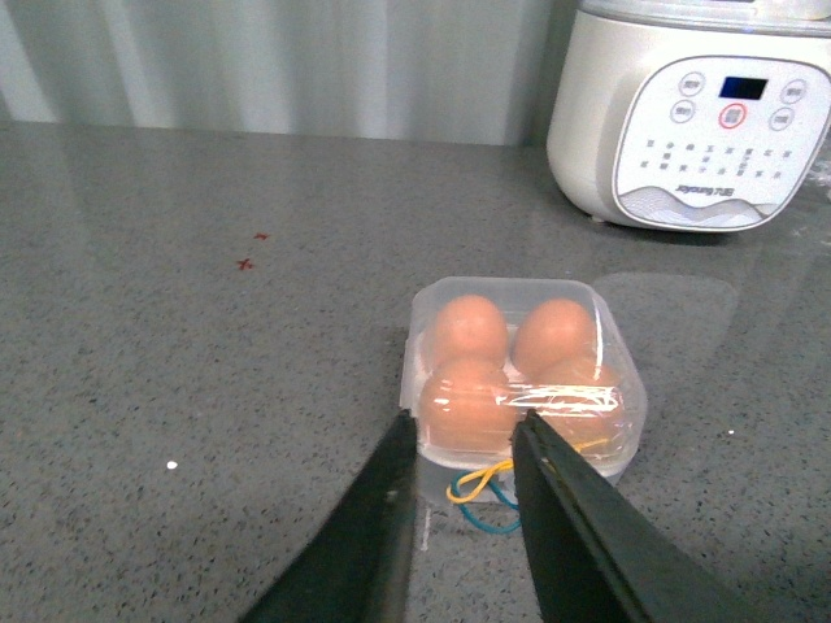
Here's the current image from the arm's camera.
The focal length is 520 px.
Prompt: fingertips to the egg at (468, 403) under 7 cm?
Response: no

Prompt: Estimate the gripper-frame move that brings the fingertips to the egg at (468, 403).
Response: right by 1.2 cm; down by 6.3 cm; forward by 8.5 cm

